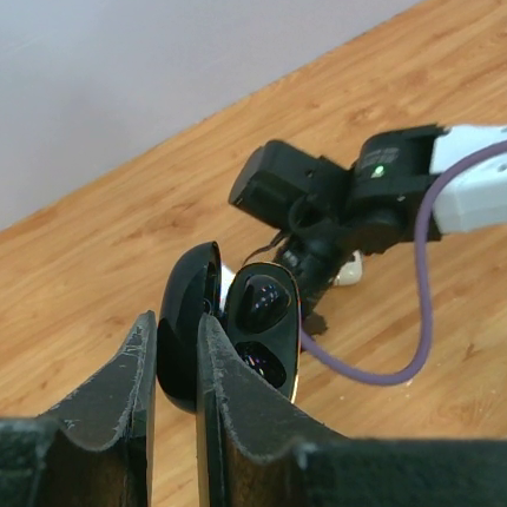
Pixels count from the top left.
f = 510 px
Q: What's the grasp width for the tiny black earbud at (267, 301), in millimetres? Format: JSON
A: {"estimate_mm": 14}
